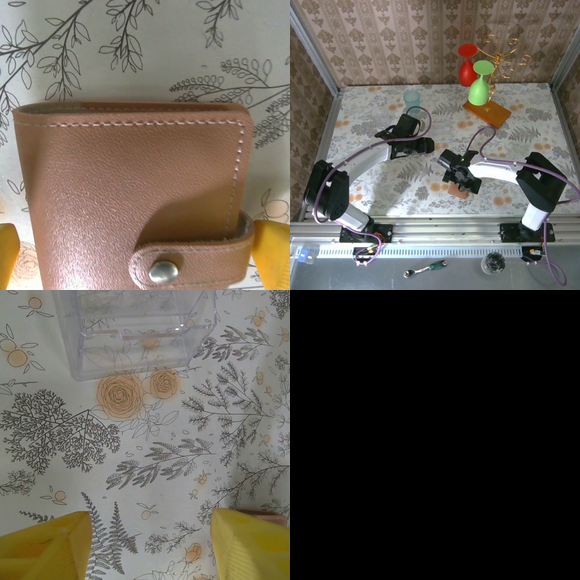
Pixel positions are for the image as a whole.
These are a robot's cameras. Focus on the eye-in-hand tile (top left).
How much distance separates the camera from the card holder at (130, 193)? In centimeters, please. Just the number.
7.2
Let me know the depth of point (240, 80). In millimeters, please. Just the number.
82
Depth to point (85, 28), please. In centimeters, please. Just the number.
7.7
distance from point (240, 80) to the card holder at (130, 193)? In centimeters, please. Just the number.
5.3
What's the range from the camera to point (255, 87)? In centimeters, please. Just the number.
8.3
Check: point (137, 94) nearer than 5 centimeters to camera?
No
